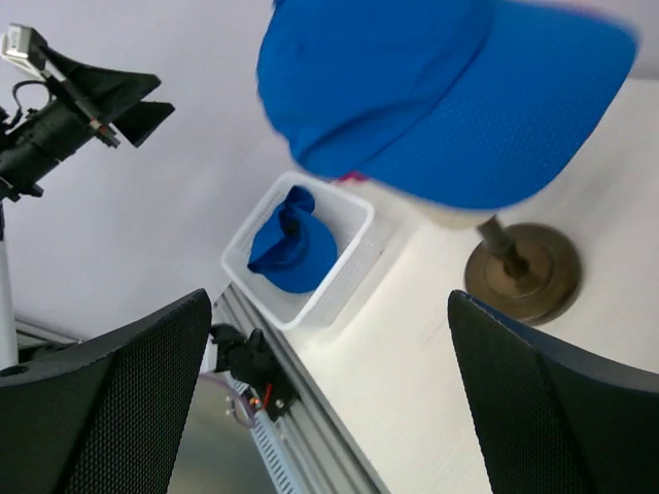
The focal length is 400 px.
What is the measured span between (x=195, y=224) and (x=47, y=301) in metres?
0.34

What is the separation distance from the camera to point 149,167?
2.675 feet

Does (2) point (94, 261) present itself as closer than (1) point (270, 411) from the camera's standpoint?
No

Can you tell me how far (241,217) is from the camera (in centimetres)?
96.1

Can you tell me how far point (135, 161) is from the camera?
0.80 m

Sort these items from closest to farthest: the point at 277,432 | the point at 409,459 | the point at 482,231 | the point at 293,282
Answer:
the point at 482,231, the point at 409,459, the point at 277,432, the point at 293,282

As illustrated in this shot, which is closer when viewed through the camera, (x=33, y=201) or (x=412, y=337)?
(x=412, y=337)

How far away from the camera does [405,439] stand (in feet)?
1.82

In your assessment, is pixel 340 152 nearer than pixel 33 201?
Yes

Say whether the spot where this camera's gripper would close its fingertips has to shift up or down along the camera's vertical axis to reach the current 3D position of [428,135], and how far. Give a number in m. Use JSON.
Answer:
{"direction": "up", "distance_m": 0.091}

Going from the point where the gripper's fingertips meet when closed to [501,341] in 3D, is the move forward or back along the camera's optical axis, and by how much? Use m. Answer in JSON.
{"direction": "back", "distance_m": 0.046}

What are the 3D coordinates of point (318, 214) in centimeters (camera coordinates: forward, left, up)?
(89.7, 3.4, 7.8)

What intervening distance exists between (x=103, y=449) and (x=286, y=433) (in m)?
0.66

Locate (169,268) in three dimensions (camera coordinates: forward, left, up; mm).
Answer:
(927, 380, -43)

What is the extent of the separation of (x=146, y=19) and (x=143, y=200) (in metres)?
0.34

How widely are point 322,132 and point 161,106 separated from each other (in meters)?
0.39

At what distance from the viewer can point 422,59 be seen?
247 millimetres

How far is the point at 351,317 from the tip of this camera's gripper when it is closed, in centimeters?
58.4

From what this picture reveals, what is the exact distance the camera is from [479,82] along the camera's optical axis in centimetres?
24.5

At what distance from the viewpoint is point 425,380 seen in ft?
1.90

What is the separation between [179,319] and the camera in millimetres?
119

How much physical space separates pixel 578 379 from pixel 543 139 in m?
0.20

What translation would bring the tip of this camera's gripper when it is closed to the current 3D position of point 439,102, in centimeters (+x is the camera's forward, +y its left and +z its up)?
(10.7, -6.8, 11.1)

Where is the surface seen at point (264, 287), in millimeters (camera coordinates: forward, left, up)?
(820, 142, -77)

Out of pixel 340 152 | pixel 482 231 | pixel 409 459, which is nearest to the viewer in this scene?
pixel 340 152

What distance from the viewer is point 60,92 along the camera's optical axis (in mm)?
460

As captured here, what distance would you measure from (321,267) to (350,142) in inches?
21.19
